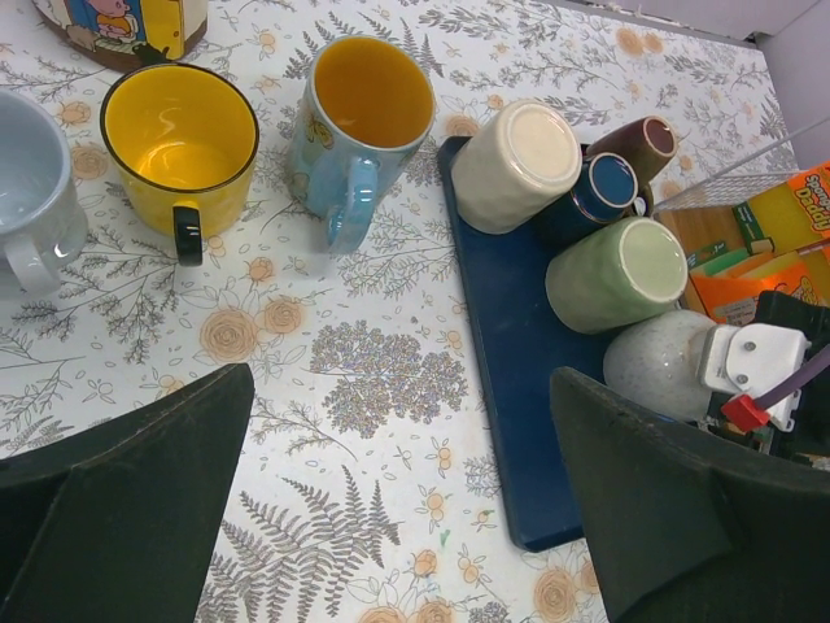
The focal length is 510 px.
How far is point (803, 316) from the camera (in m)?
0.347
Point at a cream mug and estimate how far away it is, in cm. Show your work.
Pixel: (518, 168)
Opposite edges: (458, 206), (568, 126)
Span in the image = √((568 - 458)² + (206 - 126)²) = 136 px
Actual span ≈ 10.9 cm
Distance = focal length × actual span / span in the image = 510 × 10.9 / 136 = 40.9 cm
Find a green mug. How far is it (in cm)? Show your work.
Pixel: (616, 273)
Opposite edges: (599, 230), (633, 324)
Span in the image = √((633 - 599)² + (324 - 230)²) = 100 px
Actual span ≈ 8.3 cm
Distance = focal length × actual span / span in the image = 510 × 8.3 / 100 = 42.3 cm
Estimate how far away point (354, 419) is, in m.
0.383
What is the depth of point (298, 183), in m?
0.382
